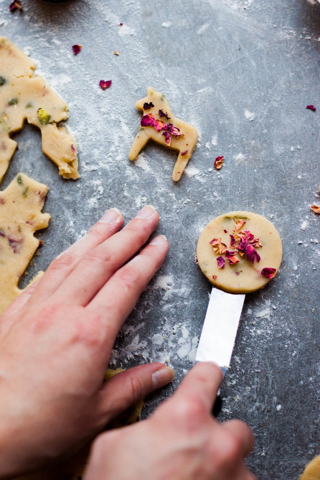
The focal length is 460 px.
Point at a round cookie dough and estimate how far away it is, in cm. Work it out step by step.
Pixel: (244, 267)
Edge pixels: (203, 273), (276, 231)
Apparent span = sqrt((276 - 203)^2 + (273 - 231)^2) = 84 px
Physical span ≈ 6.0 cm
Depth = focal length * physical span / apparent span = 460 * 6.0 / 84 = 32.9 cm
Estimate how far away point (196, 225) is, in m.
0.35
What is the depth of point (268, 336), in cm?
33.1
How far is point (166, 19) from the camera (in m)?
0.38
